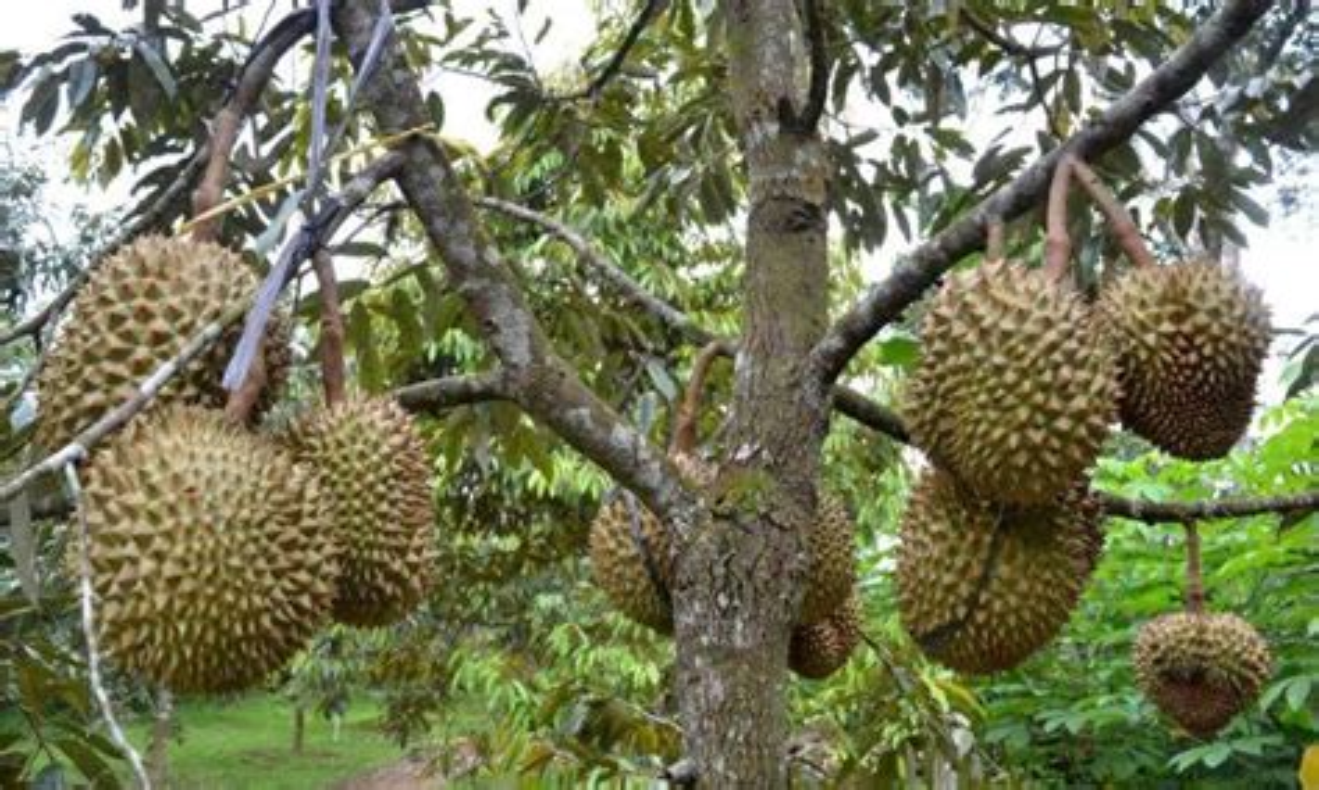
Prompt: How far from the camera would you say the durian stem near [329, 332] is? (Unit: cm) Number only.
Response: 203.4

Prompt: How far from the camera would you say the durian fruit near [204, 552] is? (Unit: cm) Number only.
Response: 180.1

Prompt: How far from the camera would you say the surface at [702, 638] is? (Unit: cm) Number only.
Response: 208.8

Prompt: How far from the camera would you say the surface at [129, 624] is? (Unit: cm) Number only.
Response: 182.1

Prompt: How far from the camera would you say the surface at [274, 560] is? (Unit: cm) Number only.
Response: 181.6

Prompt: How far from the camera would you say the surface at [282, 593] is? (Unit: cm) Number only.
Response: 182.5

